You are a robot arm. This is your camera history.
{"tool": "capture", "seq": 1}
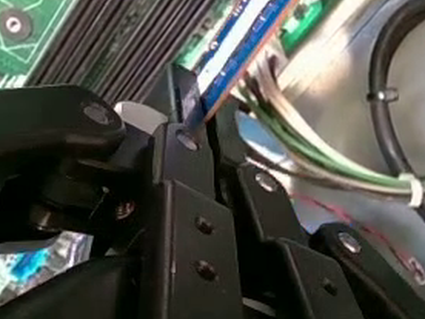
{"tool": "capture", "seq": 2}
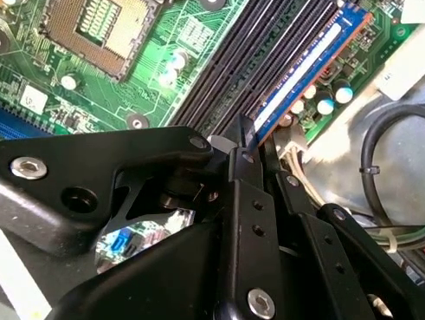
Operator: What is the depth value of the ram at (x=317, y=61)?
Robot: 138 mm.
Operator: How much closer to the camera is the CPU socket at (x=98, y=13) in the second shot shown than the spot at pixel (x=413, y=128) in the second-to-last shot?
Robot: 85 mm.
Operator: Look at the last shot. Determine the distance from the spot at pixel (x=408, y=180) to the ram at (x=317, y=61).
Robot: 110 mm.
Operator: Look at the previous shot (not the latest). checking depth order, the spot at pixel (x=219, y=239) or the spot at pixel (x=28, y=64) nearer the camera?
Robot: The spot at pixel (x=219, y=239).
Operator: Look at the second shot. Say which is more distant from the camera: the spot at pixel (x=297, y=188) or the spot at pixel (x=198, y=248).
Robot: The spot at pixel (x=297, y=188).
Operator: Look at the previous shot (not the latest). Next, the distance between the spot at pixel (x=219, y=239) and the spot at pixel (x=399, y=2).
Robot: 148 mm.
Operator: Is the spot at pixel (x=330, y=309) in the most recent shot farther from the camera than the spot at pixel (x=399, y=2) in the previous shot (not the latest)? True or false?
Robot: False.
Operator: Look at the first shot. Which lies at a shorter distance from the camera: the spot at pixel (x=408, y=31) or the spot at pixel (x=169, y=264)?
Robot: The spot at pixel (x=169, y=264).
